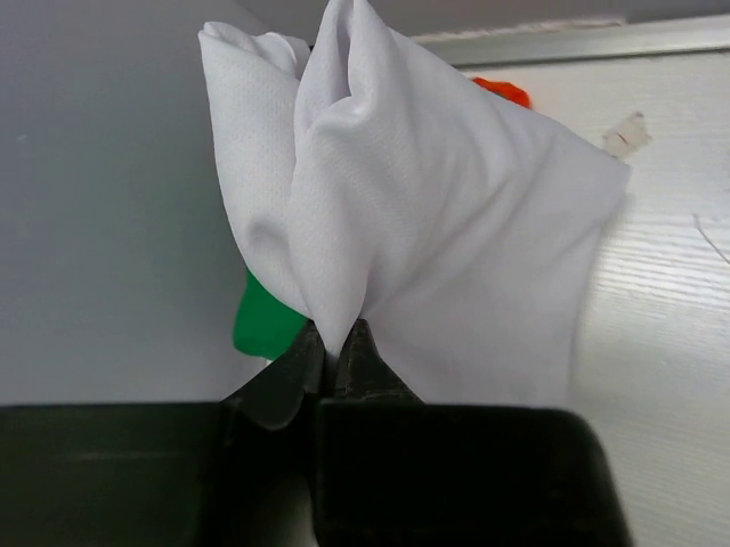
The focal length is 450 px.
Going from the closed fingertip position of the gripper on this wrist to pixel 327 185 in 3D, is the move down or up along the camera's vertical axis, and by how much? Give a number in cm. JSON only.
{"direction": "up", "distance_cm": 4.2}

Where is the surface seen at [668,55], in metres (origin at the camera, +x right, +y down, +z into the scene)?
(0.203, -0.145, 0.288)

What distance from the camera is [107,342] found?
343 mm

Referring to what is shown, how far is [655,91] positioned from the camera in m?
0.288

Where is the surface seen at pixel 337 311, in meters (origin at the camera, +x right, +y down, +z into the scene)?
(-0.005, 0.009, 0.122)

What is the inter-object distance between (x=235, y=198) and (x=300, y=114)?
0.030 meters

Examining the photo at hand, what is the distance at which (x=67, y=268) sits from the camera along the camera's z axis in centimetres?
30.7

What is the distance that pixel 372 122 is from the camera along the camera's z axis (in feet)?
0.405

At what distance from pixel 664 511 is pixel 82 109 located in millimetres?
451

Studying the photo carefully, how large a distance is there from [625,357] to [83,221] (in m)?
0.376

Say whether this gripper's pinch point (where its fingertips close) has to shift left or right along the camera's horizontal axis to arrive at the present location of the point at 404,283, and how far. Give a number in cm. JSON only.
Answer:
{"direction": "right", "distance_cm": 2.1}

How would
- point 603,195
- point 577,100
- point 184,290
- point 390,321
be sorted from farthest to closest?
point 184,290 → point 577,100 → point 603,195 → point 390,321

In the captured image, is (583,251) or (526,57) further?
(526,57)

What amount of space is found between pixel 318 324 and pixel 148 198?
0.927ft

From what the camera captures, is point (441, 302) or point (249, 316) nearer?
point (441, 302)

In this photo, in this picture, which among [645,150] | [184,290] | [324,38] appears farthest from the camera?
[184,290]

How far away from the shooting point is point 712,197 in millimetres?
269

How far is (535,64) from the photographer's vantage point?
33.3 cm

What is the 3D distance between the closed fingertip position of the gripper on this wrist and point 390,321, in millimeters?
17

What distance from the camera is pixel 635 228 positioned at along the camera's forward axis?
0.945 feet

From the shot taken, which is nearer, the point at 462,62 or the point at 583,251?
the point at 583,251

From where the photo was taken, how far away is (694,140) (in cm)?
27.5

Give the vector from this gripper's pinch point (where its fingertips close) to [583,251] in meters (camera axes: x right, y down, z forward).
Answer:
(0.144, -0.033, 0.123)

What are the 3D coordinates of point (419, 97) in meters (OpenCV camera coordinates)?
(0.019, -0.056, 0.138)

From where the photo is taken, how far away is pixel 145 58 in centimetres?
32.4

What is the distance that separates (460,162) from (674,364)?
0.731ft

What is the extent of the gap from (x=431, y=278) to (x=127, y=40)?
0.293 metres
